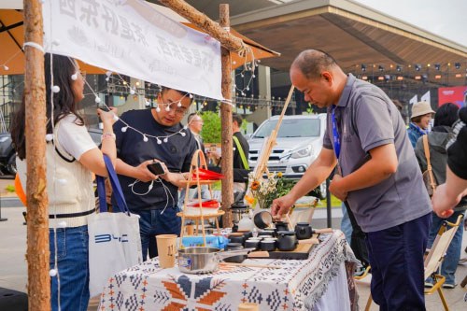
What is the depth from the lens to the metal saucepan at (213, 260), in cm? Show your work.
Edges: (178, 250), (253, 249)
Actual span parallel to the image plane ≈ 34.8 cm
Apparent span = √((253 - 178)² + (250 - 249)²) = 75 px
Focal length ≈ 510 px
Distance from the camera = focal length · actual span / apparent span = 510 · 34.8 / 75 = 236.6 cm
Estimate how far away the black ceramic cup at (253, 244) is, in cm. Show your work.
Edges: (244, 243), (259, 244)
Actual span parallel to the image plane ≈ 8.3 cm
Apparent span = √((259 - 244)² + (244 - 243)²) = 15 px
Distance from the camera = focal length · actual span / apparent span = 510 · 8.3 / 15 = 282.2 cm
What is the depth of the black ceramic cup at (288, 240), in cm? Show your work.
Edges: (276, 240), (297, 240)
Actual span parallel to the image plane ≈ 11.5 cm
Apparent span = 297 - 276 = 21 px
Distance from the camera = focal length · actual span / apparent span = 510 · 11.5 / 21 = 279.3 cm
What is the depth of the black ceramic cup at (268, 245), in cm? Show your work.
Edges: (259, 244), (275, 244)
Actual span parallel to the image plane ≈ 8.8 cm
Apparent span = 275 - 259 = 16 px
Distance from the camera = focal length · actual span / apparent span = 510 · 8.8 / 16 = 280.5 cm
